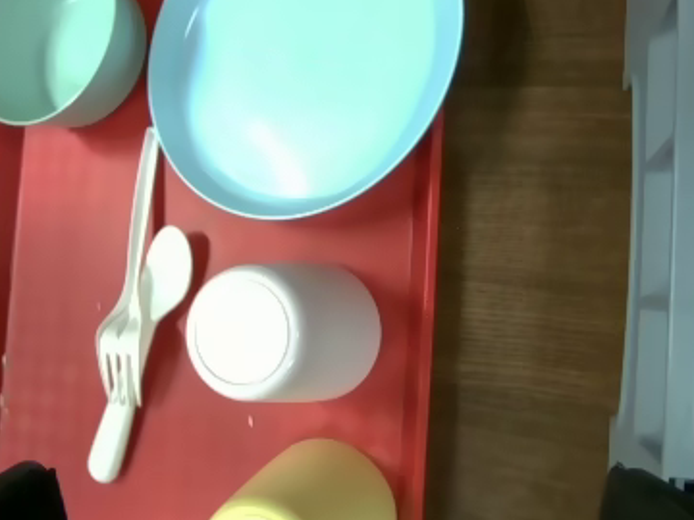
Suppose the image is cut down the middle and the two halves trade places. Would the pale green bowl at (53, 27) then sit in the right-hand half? yes
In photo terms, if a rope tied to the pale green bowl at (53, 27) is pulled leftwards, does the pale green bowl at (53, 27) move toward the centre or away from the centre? away from the centre
